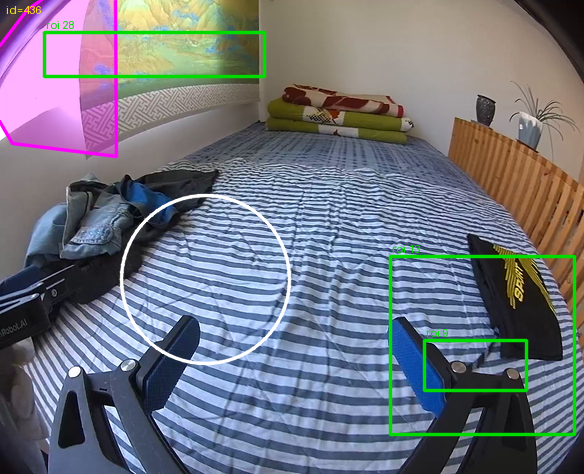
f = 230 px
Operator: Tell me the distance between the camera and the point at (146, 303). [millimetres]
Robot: around 291 millimetres
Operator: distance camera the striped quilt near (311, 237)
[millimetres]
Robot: around 404 millimetres
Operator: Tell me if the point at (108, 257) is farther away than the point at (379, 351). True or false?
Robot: true
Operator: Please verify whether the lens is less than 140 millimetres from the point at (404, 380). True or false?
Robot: false
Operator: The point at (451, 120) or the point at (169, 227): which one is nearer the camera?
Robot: the point at (169, 227)
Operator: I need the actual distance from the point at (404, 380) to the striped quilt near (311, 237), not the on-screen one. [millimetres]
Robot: around 282 millimetres
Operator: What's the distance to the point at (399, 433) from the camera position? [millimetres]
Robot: around 157 millimetres
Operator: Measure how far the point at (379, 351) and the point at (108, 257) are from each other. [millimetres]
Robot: around 458 millimetres
